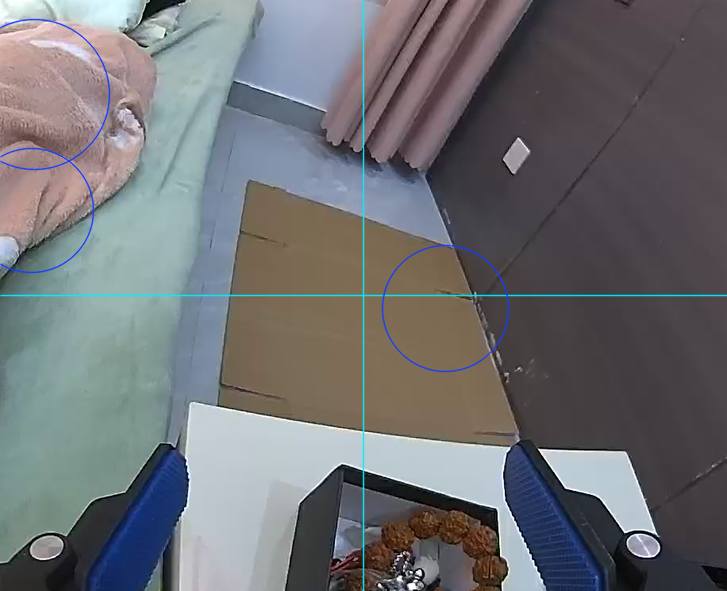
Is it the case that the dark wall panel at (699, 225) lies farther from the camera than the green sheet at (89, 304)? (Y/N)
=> Y
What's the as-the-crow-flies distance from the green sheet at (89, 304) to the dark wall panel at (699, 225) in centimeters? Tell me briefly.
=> Around 96.9 cm, point to point.
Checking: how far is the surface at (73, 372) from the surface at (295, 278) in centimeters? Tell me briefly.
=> Just about 85.8 cm.
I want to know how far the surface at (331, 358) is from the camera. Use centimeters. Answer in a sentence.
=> It's about 99.5 cm away.
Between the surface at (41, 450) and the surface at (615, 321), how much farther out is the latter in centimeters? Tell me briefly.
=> 70.3 cm, approximately.
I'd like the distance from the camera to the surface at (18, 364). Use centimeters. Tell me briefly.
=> Close to 24.1 cm.
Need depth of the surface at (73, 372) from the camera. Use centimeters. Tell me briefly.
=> Maybe 26.0 cm.
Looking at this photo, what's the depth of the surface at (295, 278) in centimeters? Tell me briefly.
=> Close to 111.3 cm.
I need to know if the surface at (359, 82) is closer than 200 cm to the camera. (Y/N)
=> Y
